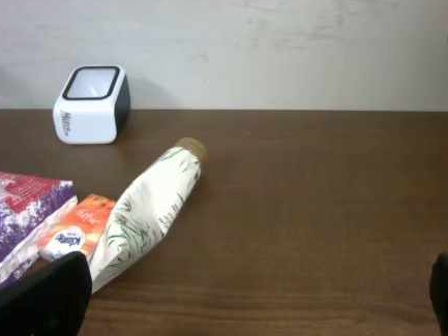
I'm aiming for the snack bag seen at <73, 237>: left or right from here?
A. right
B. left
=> B
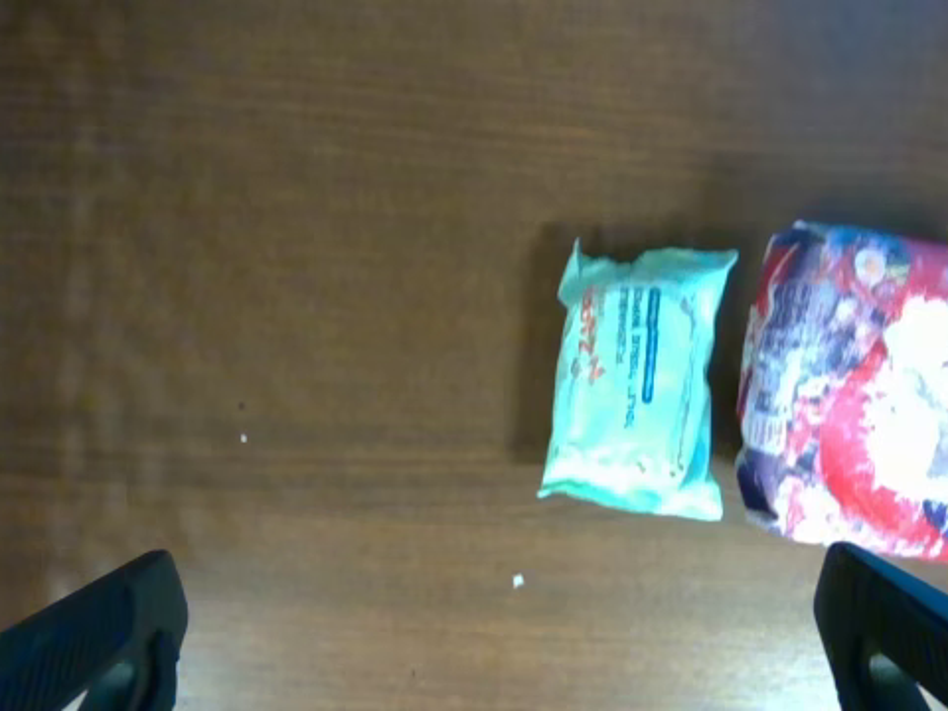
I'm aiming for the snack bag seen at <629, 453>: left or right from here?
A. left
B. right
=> B
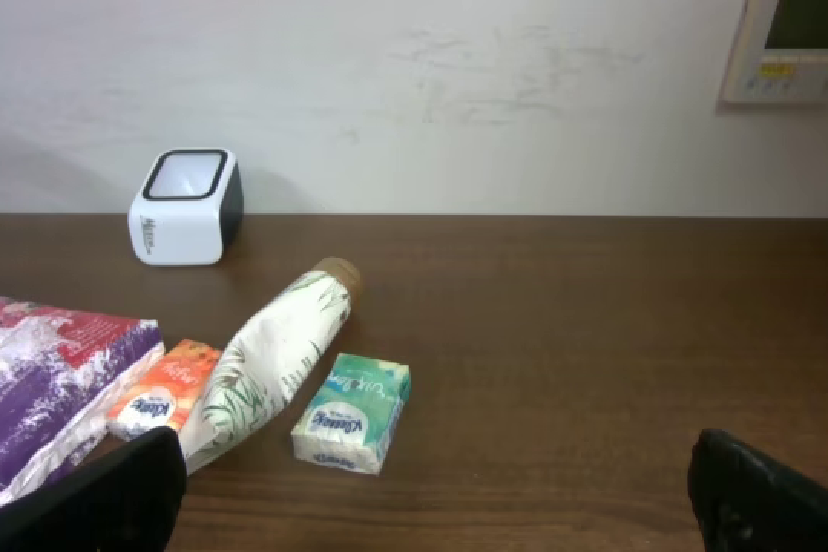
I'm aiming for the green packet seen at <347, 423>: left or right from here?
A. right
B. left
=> B
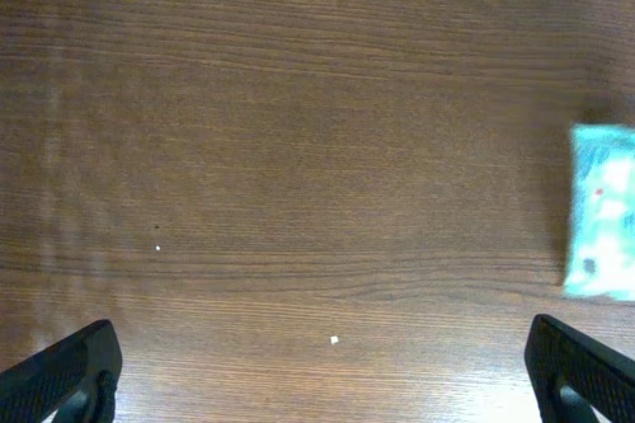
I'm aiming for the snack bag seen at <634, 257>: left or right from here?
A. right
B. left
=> A
